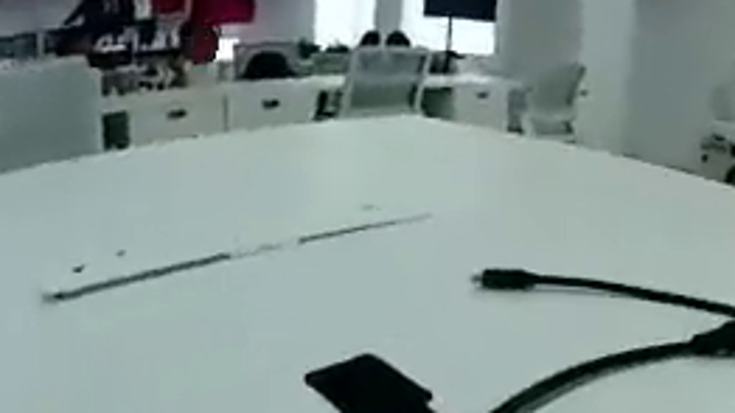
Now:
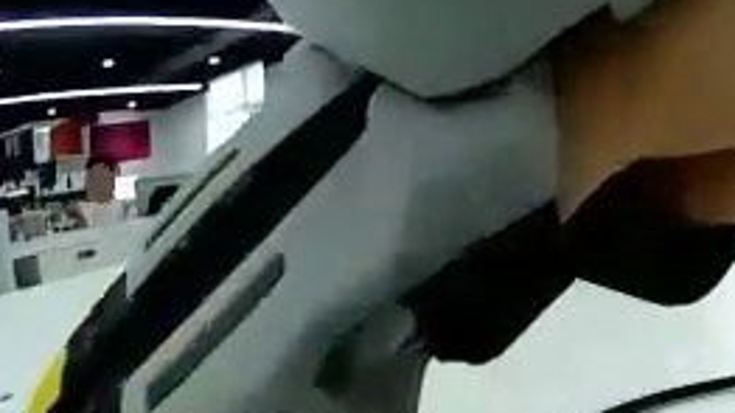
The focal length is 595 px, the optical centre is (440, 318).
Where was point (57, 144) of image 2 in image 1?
[158, 3]
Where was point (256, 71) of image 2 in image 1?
out of view
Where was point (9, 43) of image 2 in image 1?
out of view
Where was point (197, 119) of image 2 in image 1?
out of view
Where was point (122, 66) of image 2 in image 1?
out of view
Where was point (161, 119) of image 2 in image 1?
out of view
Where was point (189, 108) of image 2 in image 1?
out of view
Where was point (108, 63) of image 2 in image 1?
out of view
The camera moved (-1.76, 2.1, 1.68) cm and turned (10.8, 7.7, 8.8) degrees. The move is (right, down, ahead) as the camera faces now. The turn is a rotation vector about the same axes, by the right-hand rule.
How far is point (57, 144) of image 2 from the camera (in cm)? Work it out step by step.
Match in image 1: (158, 3)
Lens distortion: too large to triangulate
Depth by eye: about 499.2 cm
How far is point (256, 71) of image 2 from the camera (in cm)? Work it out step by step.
Match in image 1: out of view, so can't triangulate
Depth by eye: about 489.1 cm
